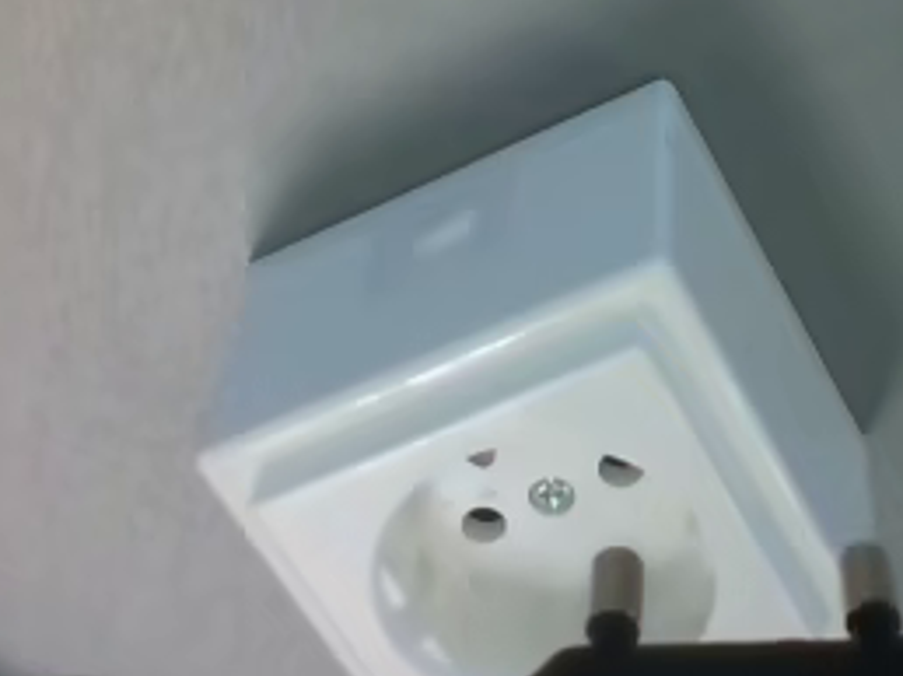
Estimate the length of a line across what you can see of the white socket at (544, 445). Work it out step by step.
Physical size ≈ 7.2 cm
Edge pixels: (275, 568), (801, 329)
Apparent size = √((801 - 275)² + (568 - 329)²) = 578 px
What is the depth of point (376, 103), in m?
0.278
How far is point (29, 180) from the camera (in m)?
0.286
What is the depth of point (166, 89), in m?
0.278
